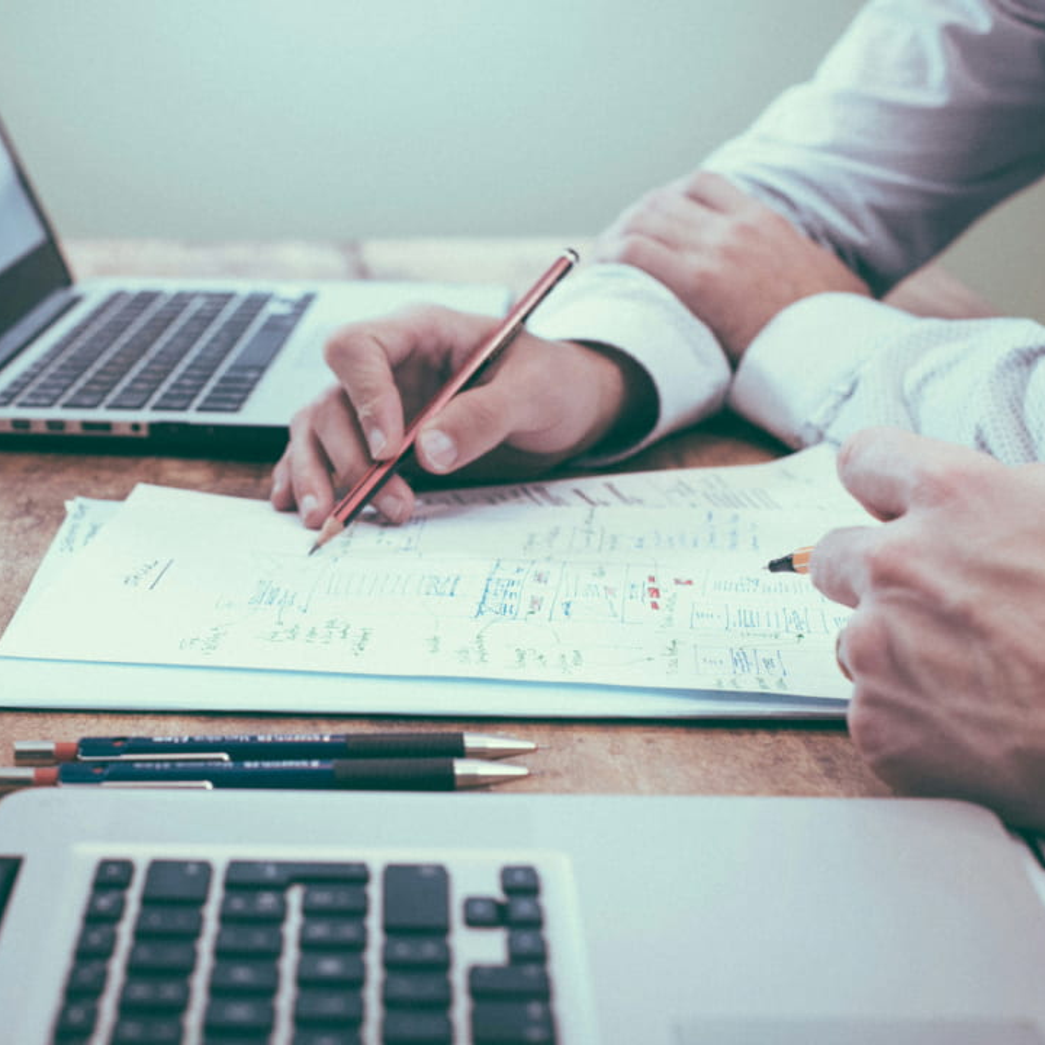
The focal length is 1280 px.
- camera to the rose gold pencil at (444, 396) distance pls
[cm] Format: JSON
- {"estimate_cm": 50.2}
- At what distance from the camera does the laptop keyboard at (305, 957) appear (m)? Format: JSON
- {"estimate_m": 0.275}
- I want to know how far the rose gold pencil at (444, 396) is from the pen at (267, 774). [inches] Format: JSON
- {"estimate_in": 8.1}
